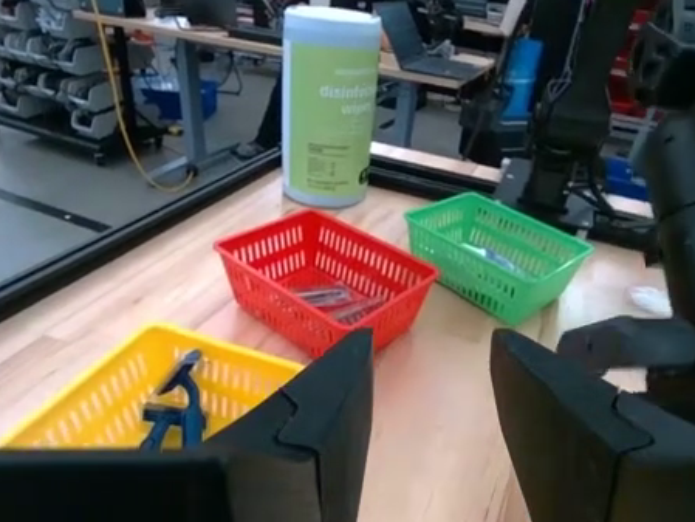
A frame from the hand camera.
[request] Compute the norm of the vector from the point at <251, 84> to the point at <635, 470>. Answer in centimeters. A rough figure will do.
[reply] 454
[request] i need the depth for the point at <251, 84>
Answer in centimeters. A rough figure will do.
[reply] 426
[request] What distance is the point at <89, 386> from the camera at in centimeters? A rough figure will do.
[reply] 28
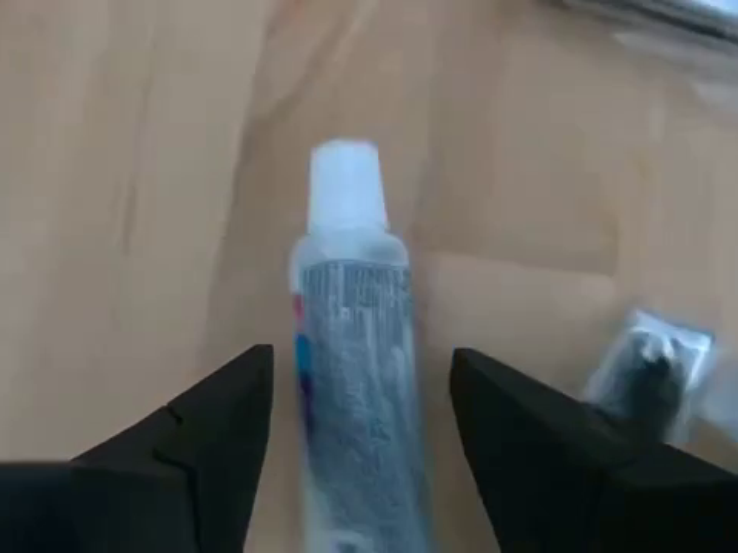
[request] Compute the norm of the vector from the point at <102, 191> to the point at <280, 503>. Answer in centimeters. A rough figure will do.
[reply] 9
[request] i need the depth for the point at <102, 191>
Answer in centimeters. A rough figure will do.
[reply] 12
[request] What distance is the point at <280, 503> from the camera at in centimeters? A rough figure will do.
[reply] 11
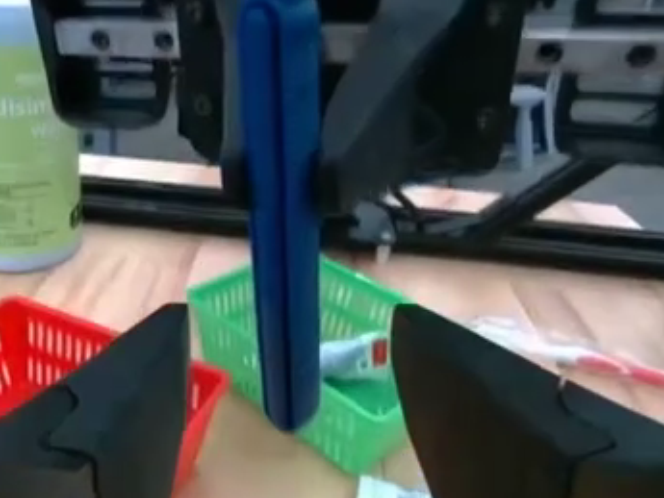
[request] Compute the norm of the vector from the point at <333, 362> to the point at <499, 212>. Answer in centimeters. A rough figure will do.
[reply] 28
[request] i need the depth for the point at <632, 154>
Answer in centimeters. A rough figure will do.
[reply] 18
[request] What distance is the point at <495, 264> from the camera at in centimeters? A rough figure will do.
[reply] 61
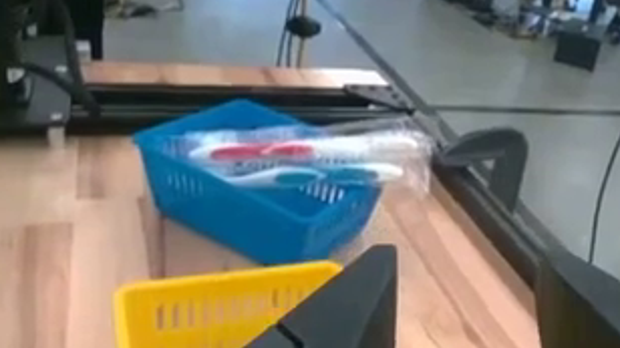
[request] Compute the norm of the vector from the point at <409, 334> to the point at <313, 242>. Answer in centimeters. A rough figure will do.
[reply] 8
[request] i need the depth for the point at <459, 27>
Answer in centimeters. A rough figure will do.
[reply] 437
[request] What distance is the point at <510, 216> from the camera at in centimeters? A rough figure will do.
[reply] 50
